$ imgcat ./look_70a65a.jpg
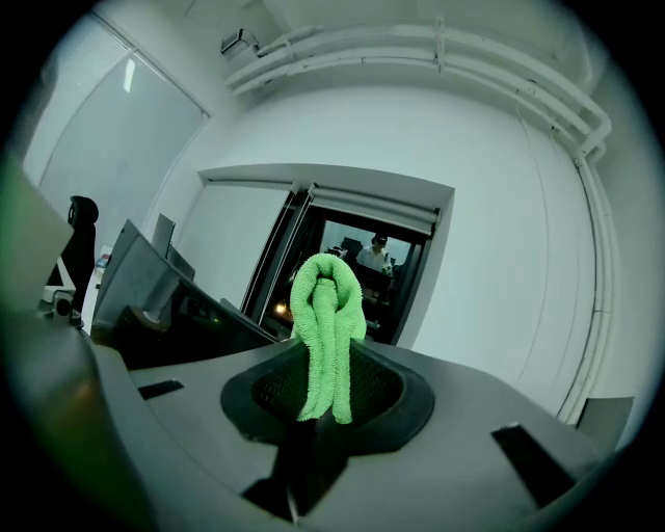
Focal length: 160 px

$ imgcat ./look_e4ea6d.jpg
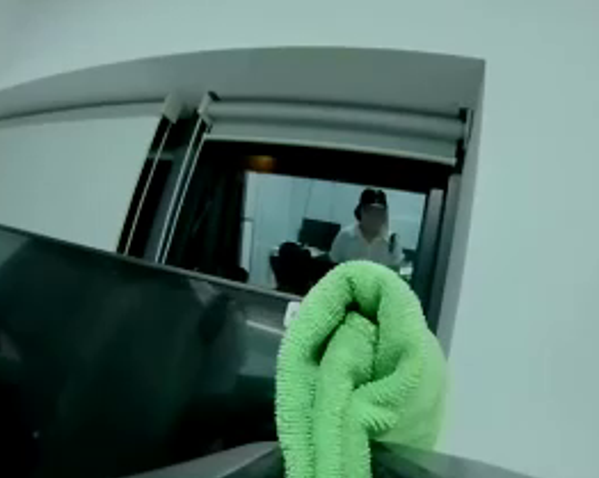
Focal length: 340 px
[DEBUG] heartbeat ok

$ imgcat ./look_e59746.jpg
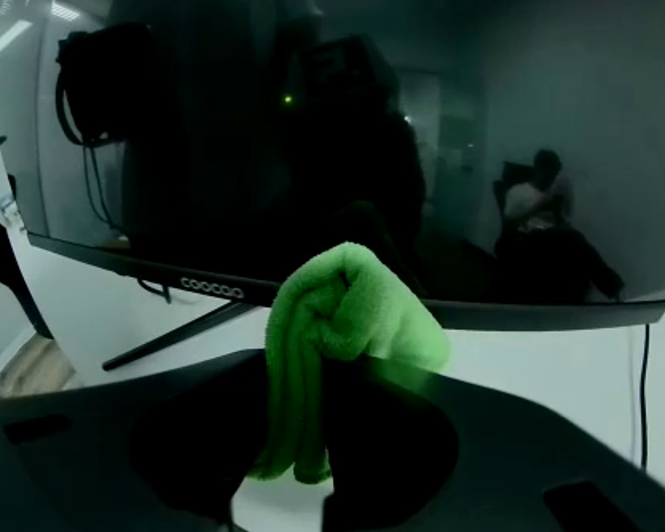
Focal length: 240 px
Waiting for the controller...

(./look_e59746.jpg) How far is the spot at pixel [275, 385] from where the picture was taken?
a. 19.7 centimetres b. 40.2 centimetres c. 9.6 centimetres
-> c.
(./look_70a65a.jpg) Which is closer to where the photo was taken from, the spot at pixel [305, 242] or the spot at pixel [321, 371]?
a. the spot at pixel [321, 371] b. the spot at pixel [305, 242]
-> a.
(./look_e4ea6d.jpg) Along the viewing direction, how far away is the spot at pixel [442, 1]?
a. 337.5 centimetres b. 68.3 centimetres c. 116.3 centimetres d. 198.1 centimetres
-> b.
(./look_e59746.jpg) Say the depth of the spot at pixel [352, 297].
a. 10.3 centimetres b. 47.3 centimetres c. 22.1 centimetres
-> a.
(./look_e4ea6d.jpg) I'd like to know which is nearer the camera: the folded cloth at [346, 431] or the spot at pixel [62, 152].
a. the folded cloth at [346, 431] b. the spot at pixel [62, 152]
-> a.
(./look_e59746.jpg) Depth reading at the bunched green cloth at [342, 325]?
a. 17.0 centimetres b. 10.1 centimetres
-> b.
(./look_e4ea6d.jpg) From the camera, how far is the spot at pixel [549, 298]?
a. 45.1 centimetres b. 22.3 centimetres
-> a.
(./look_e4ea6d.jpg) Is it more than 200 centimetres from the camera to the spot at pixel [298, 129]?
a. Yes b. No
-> b.
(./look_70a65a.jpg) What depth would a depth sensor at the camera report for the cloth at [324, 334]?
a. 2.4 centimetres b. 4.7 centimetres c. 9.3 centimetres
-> c.
